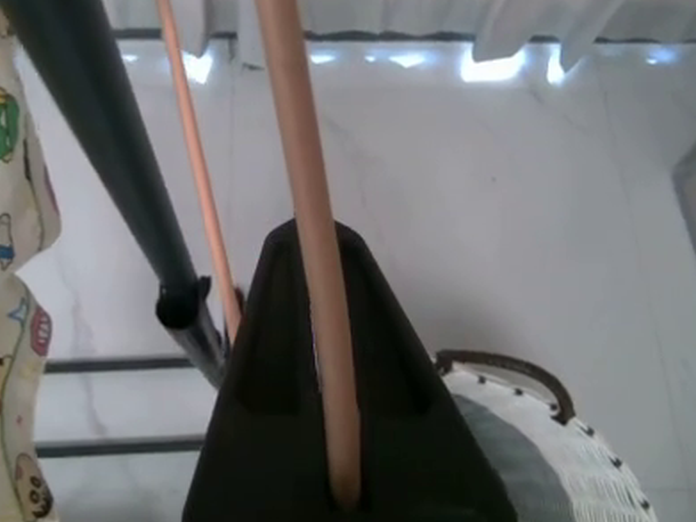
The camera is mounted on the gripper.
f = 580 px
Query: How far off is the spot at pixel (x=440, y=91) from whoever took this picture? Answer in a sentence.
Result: The distance from the camera to the spot at pixel (x=440, y=91) is 1.25 m.
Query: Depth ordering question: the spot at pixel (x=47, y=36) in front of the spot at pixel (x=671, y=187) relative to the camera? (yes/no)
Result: Yes
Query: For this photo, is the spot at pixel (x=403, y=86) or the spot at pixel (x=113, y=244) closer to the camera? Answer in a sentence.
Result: Looking at the spot at pixel (x=403, y=86) and the spot at pixel (x=113, y=244), what sits nearer the lens is the spot at pixel (x=113, y=244).
